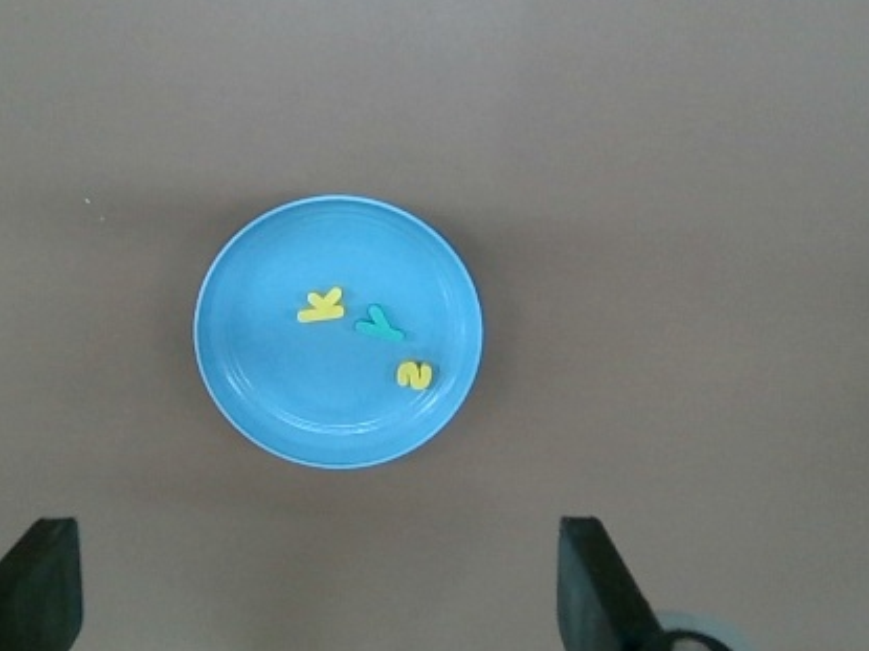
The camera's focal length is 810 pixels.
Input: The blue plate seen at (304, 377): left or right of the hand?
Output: Left.
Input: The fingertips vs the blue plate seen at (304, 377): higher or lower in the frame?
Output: Lower.
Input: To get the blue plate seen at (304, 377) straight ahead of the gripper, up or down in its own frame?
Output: Down.
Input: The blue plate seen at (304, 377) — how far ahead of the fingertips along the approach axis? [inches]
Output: 16.3 in.
